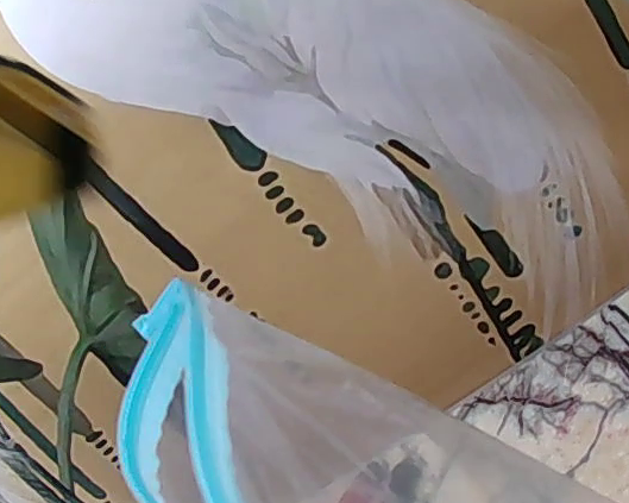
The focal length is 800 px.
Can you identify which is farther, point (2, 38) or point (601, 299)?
point (601, 299)

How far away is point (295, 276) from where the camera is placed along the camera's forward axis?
636 millimetres

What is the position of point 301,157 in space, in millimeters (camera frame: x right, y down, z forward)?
(-10, -70, 600)

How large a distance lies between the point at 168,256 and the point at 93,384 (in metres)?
0.140

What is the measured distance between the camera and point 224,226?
0.617 metres

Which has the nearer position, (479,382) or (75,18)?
(75,18)

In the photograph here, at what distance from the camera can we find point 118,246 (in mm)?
619

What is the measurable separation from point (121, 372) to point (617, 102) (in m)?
0.464

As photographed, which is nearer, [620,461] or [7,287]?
[620,461]

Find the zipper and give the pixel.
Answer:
(145, 425)

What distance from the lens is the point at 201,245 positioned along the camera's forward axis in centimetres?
62.3

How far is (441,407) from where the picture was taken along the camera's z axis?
0.691m

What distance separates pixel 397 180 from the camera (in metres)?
0.611

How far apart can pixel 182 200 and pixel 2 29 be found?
19.4 centimetres

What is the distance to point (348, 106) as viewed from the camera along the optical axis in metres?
0.587

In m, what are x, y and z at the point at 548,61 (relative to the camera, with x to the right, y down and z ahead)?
(0.176, -0.146, 0.580)

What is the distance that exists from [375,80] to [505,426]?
268 mm

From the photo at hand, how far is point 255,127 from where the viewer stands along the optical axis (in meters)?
0.590
